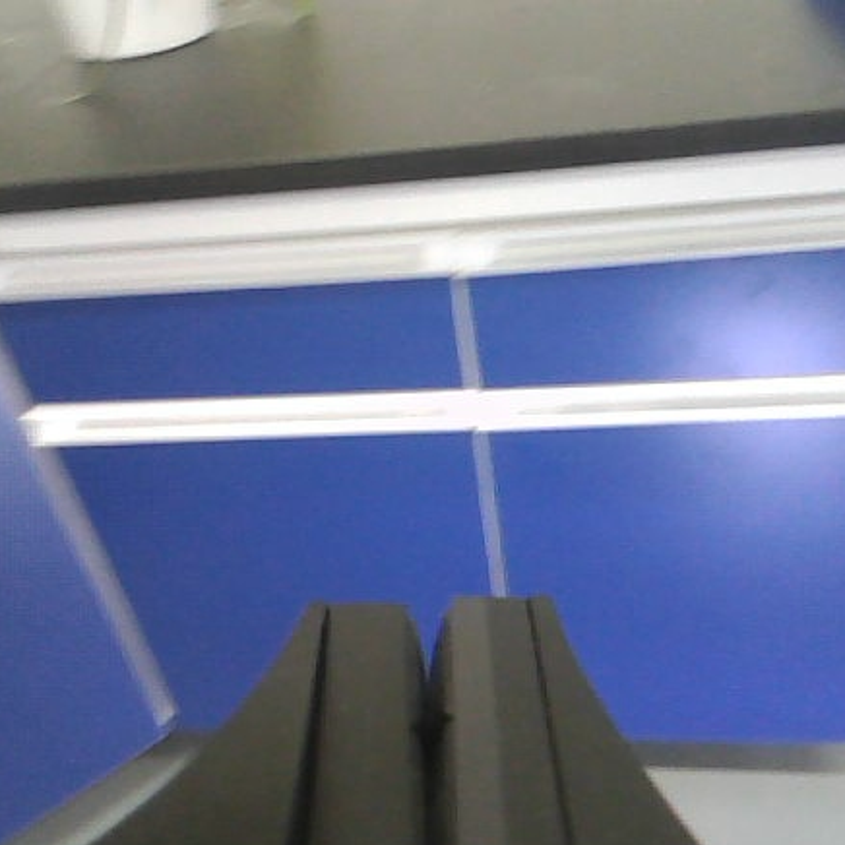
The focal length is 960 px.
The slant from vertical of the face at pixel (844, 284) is 2 degrees.
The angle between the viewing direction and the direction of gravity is 52 degrees.
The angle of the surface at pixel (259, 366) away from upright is 1 degree.
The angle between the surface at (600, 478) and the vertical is 2 degrees.
